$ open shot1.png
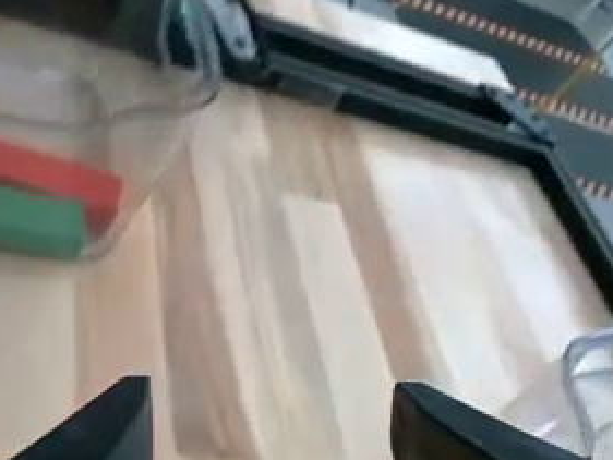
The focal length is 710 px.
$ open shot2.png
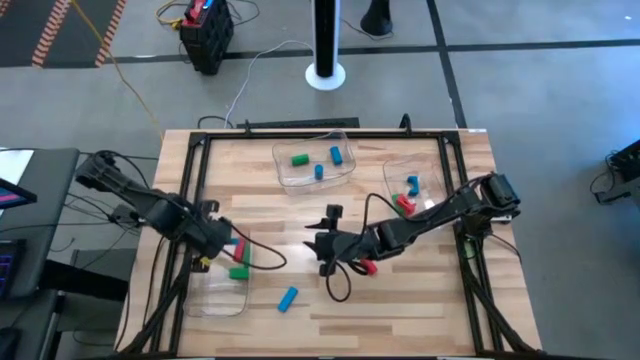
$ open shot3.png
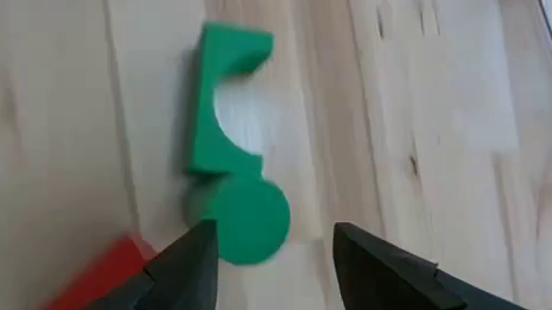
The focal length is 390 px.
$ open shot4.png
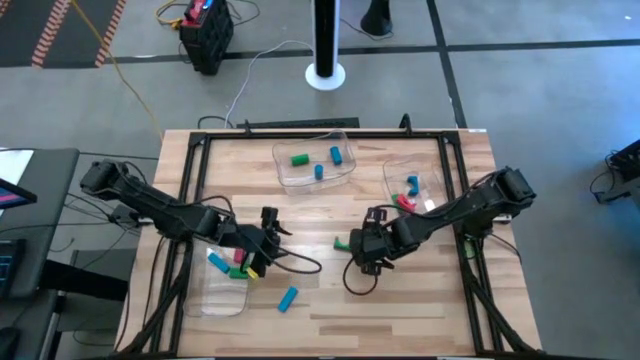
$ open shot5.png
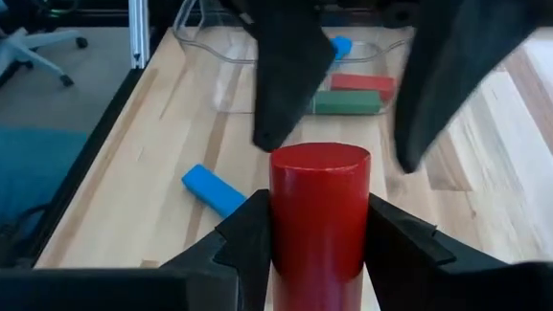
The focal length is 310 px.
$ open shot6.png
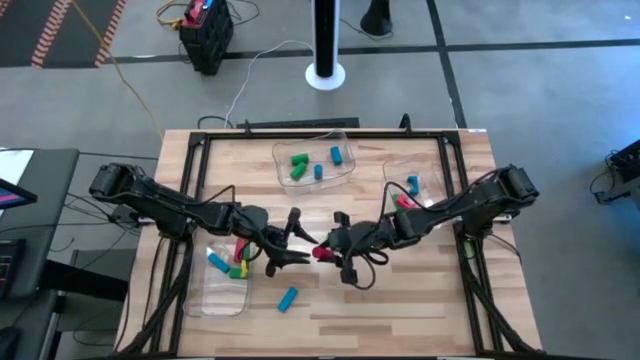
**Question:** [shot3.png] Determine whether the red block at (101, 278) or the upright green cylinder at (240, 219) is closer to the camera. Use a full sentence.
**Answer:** Between the red block at (101, 278) and the upright green cylinder at (240, 219), the one closer to the camera is the upright green cylinder.

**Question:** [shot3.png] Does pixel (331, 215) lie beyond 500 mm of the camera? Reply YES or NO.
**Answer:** NO.

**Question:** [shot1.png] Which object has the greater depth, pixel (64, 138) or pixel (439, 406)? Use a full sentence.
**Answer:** Checking pixel (64, 138) against pixel (439, 406), the farther from the camera turns out to be pixel (64, 138).

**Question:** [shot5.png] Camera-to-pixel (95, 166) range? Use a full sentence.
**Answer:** Pixel (95, 166) lies at roughly 348 mm from the camera.

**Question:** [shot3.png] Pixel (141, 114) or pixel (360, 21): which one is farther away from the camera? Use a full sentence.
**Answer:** Ranking pixel (141, 114) and pixel (360, 21) by depth, the farther comes out as pixel (360, 21).

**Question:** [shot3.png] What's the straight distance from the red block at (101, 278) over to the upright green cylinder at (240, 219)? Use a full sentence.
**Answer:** Measured in 3D, the distance from the red block at (101, 278) to the upright green cylinder at (240, 219) is 75 mm.

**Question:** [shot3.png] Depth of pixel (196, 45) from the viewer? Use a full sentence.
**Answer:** Looking through the camera, pixel (196, 45) is about 182 mm away.

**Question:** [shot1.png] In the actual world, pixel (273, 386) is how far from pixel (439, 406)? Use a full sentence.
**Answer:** The vector from pixel (273, 386) to pixel (439, 406) has a length of 257 mm.

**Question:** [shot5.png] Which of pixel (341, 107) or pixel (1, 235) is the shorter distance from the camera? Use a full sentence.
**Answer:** Of pixel (1, 235) and pixel (341, 107), the one nearer the lens is pixel (1, 235).

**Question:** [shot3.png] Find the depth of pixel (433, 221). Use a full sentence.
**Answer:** Relative to the camera, pixel (433, 221) sits at a depth of 216 mm.

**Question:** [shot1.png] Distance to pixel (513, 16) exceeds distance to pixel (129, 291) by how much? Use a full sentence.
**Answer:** The extra depth of pixel (513, 16) over pixel (129, 291) is 3727 mm.

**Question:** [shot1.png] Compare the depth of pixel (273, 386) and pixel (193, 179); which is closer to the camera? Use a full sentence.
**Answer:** Depth-wise, of pixel (273, 386) and pixel (193, 179), the nearer is pixel (273, 386).

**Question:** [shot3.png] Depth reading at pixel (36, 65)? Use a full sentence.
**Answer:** The camera sees pixel (36, 65) at a depth of 159 mm.

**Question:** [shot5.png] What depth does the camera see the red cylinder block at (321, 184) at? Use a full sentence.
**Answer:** The distance between the camera and the red cylinder block at (321, 184) comes out to 77 mm.

